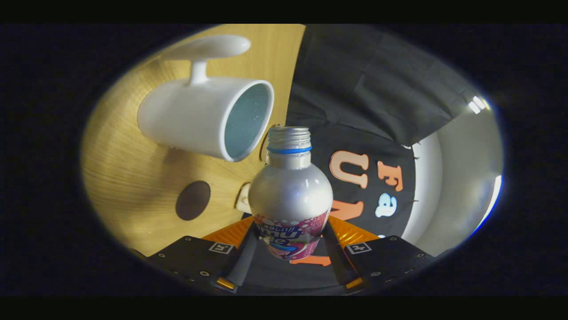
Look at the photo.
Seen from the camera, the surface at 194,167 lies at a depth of 19.1 centimetres.
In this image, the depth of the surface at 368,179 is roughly 83.4 centimetres.
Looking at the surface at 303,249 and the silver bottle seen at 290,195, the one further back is the surface at 303,249.
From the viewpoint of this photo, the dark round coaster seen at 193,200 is 20.5 centimetres away.
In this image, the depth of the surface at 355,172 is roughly 84.6 centimetres.
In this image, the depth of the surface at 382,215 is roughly 76.9 centimetres.
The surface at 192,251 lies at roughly 6.0 centimetres from the camera.
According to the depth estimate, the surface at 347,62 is 51.6 centimetres from the camera.
